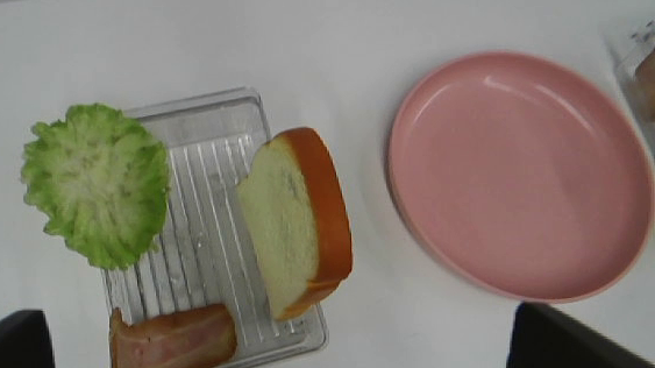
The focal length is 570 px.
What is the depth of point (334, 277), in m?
0.314
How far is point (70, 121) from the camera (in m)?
0.373
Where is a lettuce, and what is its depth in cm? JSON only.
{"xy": [94, 171], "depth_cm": 38.8}
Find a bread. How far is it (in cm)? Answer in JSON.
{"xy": [291, 203], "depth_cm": 33.0}
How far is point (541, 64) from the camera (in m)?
0.477
